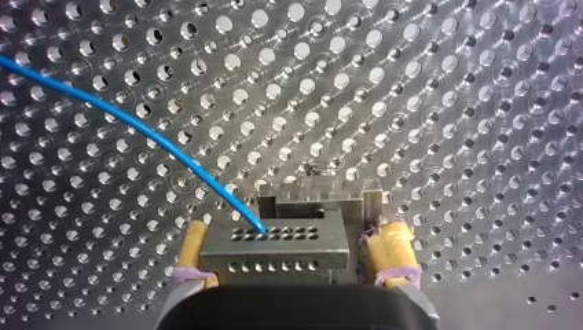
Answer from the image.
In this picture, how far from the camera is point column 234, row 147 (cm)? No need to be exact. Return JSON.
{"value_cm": 28}

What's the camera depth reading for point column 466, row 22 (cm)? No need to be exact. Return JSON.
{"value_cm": 24}

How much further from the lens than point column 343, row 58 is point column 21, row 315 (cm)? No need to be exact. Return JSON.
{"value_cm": 10}

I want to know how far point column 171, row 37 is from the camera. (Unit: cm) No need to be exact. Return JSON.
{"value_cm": 25}

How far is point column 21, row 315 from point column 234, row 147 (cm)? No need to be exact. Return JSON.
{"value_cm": 25}

